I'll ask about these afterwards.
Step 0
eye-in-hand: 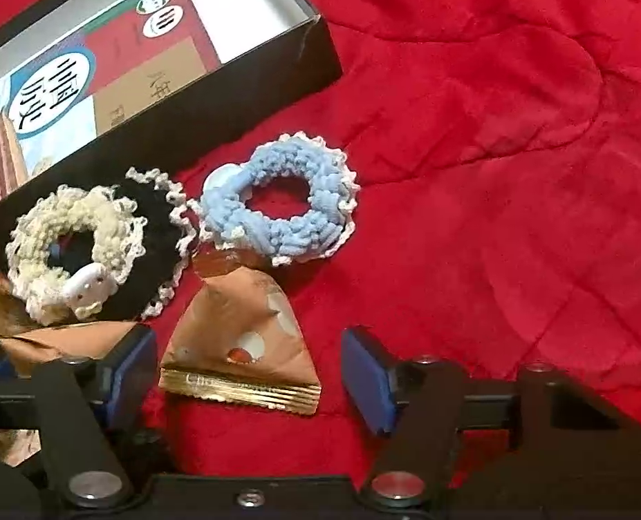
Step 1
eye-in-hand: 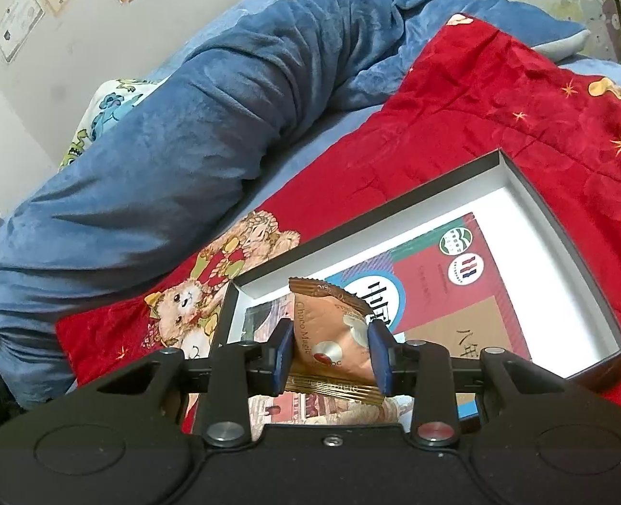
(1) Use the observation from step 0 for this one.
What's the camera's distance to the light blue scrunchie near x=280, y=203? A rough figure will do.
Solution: 21 centimetres.
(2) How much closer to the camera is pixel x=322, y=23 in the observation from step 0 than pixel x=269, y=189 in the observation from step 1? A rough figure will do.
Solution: 46 centimetres.
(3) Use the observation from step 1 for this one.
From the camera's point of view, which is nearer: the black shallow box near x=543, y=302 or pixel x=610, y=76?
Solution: The black shallow box near x=543, y=302.
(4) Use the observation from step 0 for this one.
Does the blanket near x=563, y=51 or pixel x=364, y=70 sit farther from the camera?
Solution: Pixel x=364, y=70.
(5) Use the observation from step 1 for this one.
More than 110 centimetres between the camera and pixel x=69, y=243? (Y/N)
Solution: N.
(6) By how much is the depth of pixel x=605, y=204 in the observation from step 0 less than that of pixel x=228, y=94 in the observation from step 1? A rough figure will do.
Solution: 40 centimetres.
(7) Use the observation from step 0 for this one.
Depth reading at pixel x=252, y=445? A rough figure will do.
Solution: 17 centimetres.
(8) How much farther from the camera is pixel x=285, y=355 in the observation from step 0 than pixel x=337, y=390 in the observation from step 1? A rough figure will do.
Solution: 3 centimetres.
